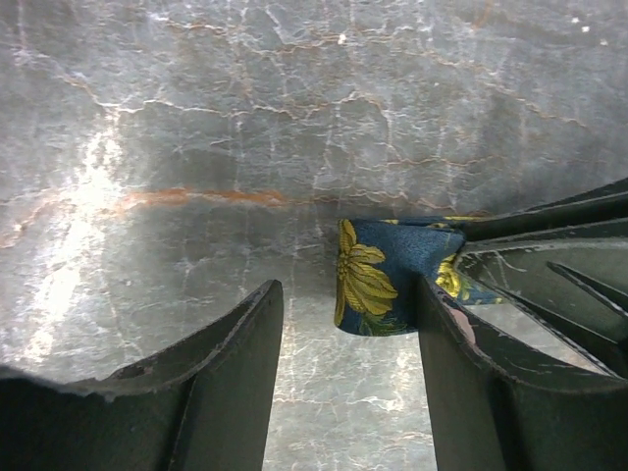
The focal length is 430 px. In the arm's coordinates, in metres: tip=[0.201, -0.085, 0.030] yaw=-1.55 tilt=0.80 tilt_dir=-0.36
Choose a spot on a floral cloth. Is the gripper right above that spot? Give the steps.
Floral cloth: at (394, 250)
Where the gripper would land: (348, 289)
Error right in the picture ≈ 0.016 m
Error up in the picture ≈ 0.014 m
Picture right, in the arm's axes = (cos(yaw), sin(yaw)) = (cos(-1.55), sin(-1.55)) = (0.021, -1.000)
Picture up, in the arm's axes = (-sin(yaw), cos(yaw)) = (1.000, 0.021)
Move = error right · picture right + error up · picture up = 0.016 · (0.021, -1.000) + 0.014 · (1.000, 0.021) = (0.014, -0.016) m
New position = tip + move = (0.201, -0.085) + (0.014, -0.016) = (0.215, -0.101) m
Distance to move = √(0.014² + (-0.016)²) = 0.021 m
Lined up (within 0.02 m)? 0.021 ≥ 0.02, so no
